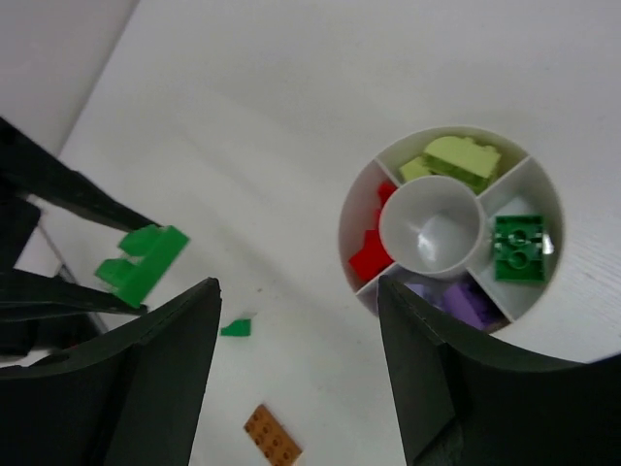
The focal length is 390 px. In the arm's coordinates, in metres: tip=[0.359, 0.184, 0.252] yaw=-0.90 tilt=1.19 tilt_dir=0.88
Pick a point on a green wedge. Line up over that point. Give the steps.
Green wedge: at (238, 328)
Spot straight below the gripper: (424, 314)
Offset right in the image ~ -0.200 m
Offset up in the image ~ -0.008 m
Image right, in the arm's axes = (cos(yaw), sin(yaw)) = (cos(-0.90), sin(-0.90)) = (0.622, -0.783)
Image up, in the arm's axes = (-sin(yaw), cos(yaw)) = (0.783, 0.622)
Move = offset right * image right + offset up * image up = -0.200 * (0.622, -0.783) + (-0.008) * (0.783, 0.622) = (-0.131, 0.152) m
Target = tip + move = (0.359, 0.184) + (-0.131, 0.152) = (0.228, 0.336) m
Distance to move = sqrt((-0.131)**2 + 0.152**2) = 0.201 m
Lined up before the move (within 0.02 m)? 0.201 >= 0.02, so no
